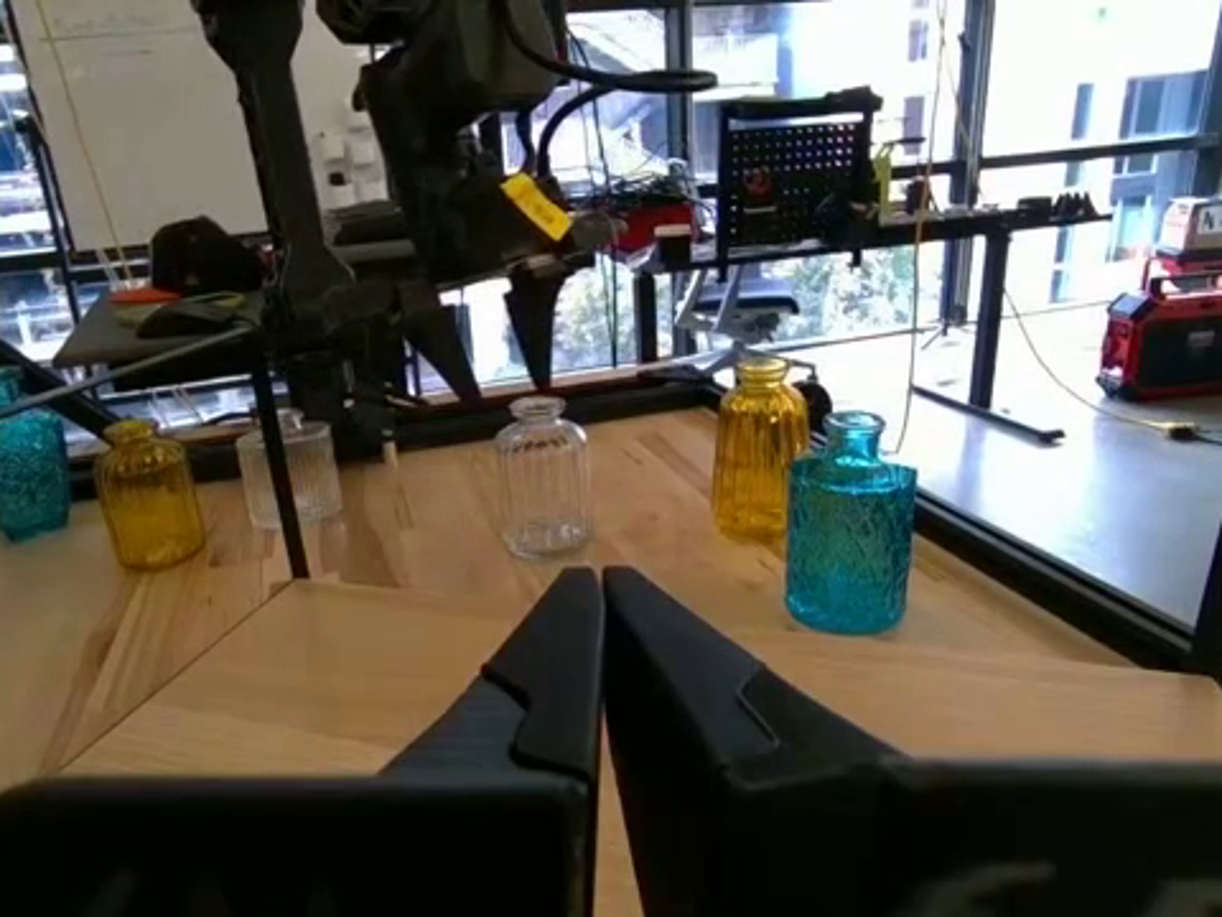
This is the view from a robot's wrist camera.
In the camera view, does sliding the small vase at (538,444) toward the amber vase at (765,434) mean moving it left or right? -> Right.
If one person said the amber vase at (765,434) is left of the small vase at (538,444) and another said the small vase at (538,444) is left of the amber vase at (765,434), which claim would be wrong, the first claim or the second claim? -> The first claim.
